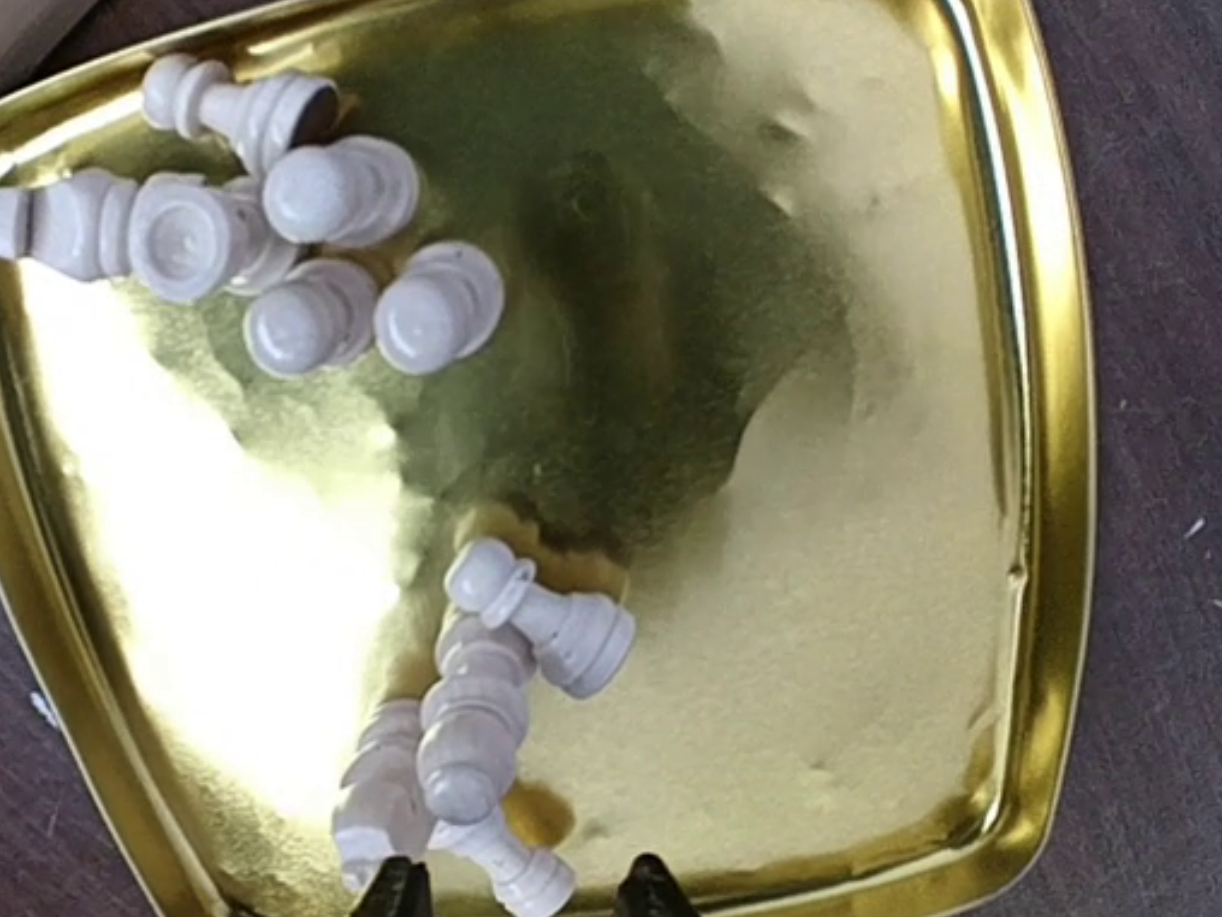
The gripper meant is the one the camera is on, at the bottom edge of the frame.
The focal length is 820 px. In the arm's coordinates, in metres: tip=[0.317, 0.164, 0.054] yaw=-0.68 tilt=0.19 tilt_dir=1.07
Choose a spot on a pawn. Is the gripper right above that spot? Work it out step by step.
Pawn: at (578, 629)
Where the gripper would land: (528, 719)
Offset right in the picture ≈ 0.008 m
Offset up in the picture ≈ 0.023 m
Picture right, in the arm's axes = (cos(yaw), sin(yaw)) = (cos(-0.68), sin(-0.68)) = (0.778, -0.629)
Picture up, in the arm's axes = (-sin(yaw), cos(yaw)) = (0.629, 0.778)
Move = offset right · picture right + offset up · picture up = 0.008 · (0.778, -0.629) + 0.023 · (0.629, 0.778) = (0.021, 0.013) m
New position = tip + move = (0.317, 0.164) + (0.021, 0.013) = (0.338, 0.177) m
Length of the move = √(0.021² + 0.013²) = 0.025 m
Lined up (within 0.02 m)? 0.025 ≥ 0.02, so no
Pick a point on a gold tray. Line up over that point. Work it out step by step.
Gold tray: at (775, 400)
Where the gripper would land: (528, 719)
Offset right in the picture ≈ 0.038 m
Offset up in the picture ≈ 0.054 m
Picture right, in the arm's axes = (cos(yaw), sin(yaw)) = (cos(-0.68), sin(-0.68)) = (0.778, -0.629)
Picture up, in the arm's axes = (-sin(yaw), cos(yaw)) = (0.629, 0.778)
Move = offset right · picture right + offset up · picture up = 0.038 · (0.778, -0.629) + 0.054 · (0.629, 0.778) = (0.064, 0.018) m
New position = tip + move = (0.317, 0.164) + (0.064, 0.018) = (0.381, 0.182) m
Length of the move = √(0.064² + 0.018²) = 0.066 m
Already lined up (within 0.02 m)? 0.066 ≥ 0.02, so no
